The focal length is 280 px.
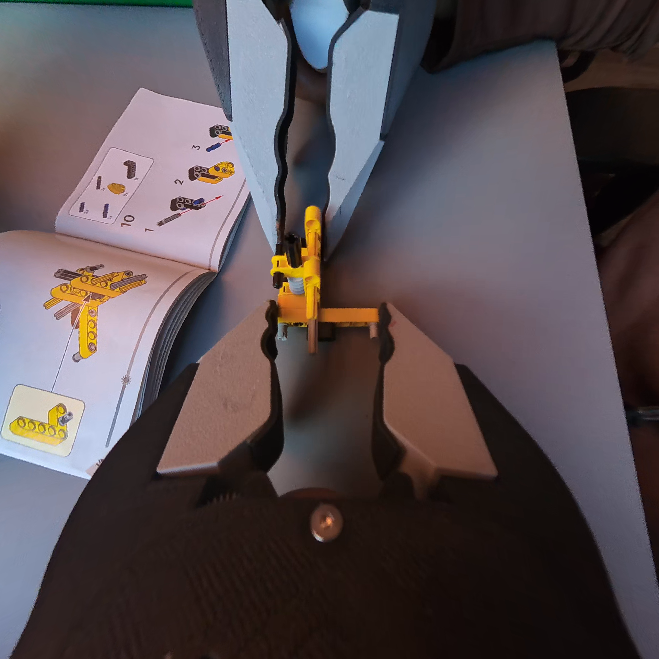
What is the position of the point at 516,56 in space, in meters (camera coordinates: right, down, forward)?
(0.148, -0.216, 0.218)

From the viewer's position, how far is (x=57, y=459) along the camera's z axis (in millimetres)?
116

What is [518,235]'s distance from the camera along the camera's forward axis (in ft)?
0.577

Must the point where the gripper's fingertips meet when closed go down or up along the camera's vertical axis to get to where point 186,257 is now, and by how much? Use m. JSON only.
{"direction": "up", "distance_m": 0.027}

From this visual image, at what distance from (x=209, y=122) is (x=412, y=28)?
144 mm

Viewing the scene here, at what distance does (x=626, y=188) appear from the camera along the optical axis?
0.959 feet

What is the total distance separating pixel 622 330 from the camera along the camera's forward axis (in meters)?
0.194

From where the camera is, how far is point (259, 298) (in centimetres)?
16.1

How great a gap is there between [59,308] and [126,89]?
0.592ft

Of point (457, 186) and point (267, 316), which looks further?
point (457, 186)

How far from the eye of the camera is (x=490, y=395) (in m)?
0.080

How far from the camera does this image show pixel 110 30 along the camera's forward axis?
0.698ft

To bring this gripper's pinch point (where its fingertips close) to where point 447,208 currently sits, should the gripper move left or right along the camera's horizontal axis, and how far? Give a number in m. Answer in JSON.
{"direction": "right", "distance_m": 0.077}

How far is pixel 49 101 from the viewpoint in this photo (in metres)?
0.193

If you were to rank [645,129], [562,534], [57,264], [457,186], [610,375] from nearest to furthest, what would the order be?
[562,534], [57,264], [610,375], [457,186], [645,129]

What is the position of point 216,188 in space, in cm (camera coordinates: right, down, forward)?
(-7.2, -9.0, 17.6)

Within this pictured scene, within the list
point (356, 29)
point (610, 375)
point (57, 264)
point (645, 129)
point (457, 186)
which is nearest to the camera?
point (356, 29)

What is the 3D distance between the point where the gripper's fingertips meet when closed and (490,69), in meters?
0.232

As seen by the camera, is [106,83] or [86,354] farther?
[106,83]

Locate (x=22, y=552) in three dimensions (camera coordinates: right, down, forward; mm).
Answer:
(-139, 101, 125)

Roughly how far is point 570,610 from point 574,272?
0.188 m

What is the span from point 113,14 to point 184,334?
0.896 feet

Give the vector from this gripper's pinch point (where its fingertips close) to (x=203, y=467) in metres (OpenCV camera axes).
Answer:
(-0.028, 0.046, -0.090)

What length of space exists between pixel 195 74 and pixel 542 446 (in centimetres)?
33.0

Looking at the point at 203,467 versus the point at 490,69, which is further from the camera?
the point at 490,69

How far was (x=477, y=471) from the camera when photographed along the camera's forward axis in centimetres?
6.2

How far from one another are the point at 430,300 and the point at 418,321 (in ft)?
0.050
